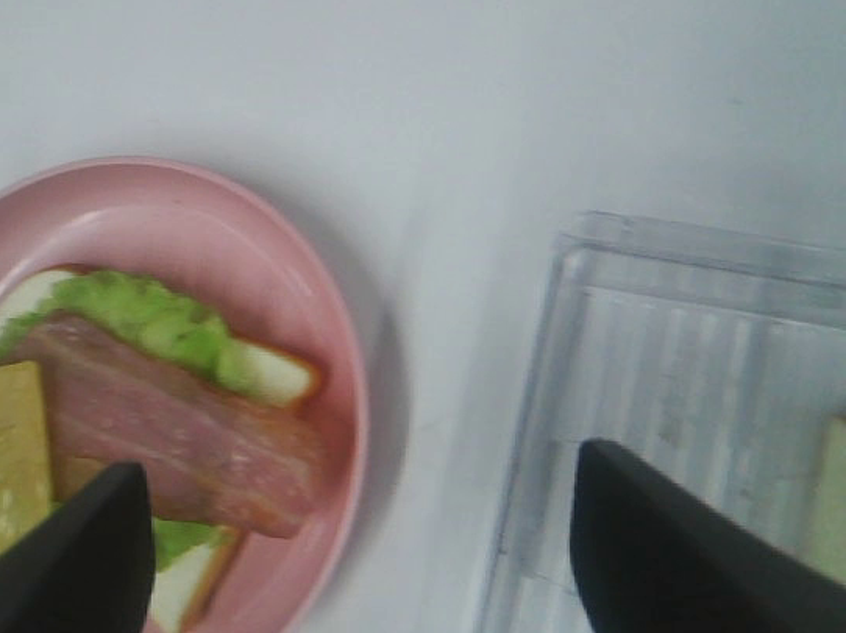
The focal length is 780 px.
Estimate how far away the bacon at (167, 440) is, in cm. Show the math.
Physical size ≈ 11.2 cm
Edge pixels: (44, 384), (312, 507)
Size in the image = √((312 − 44)² + (507 − 384)²) = 295 px
Distance from the camera = focal length × physical size ÷ size in the image = 780 × 11.2 ÷ 295 = 29.6 cm
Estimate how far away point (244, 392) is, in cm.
28.1
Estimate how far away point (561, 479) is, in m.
0.288
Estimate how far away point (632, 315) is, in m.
0.290
